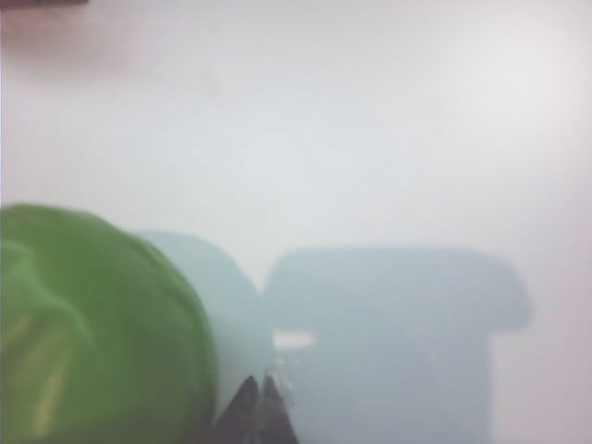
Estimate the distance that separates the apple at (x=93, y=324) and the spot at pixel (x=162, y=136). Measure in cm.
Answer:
About 9.9 cm, straight-line.
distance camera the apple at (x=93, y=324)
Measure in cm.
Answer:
7.4 cm, roughly.
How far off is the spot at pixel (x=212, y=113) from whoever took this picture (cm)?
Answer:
Roughly 16.1 cm from the viewpoint.
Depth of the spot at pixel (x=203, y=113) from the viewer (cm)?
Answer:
Its depth is about 16.1 cm.
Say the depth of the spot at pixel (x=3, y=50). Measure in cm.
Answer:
I'd say 17.1 cm.
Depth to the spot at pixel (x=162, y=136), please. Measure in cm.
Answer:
Its depth is about 15.8 cm.
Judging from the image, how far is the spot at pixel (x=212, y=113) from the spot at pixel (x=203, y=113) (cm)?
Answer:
Roughly 0.4 cm.
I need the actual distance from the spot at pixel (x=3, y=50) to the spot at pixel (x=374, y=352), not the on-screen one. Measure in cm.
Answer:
18.6 cm
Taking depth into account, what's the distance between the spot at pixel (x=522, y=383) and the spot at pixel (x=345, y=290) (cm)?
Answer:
Roughly 6.1 cm in a straight line.
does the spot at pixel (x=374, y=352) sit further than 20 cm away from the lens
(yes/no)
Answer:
no
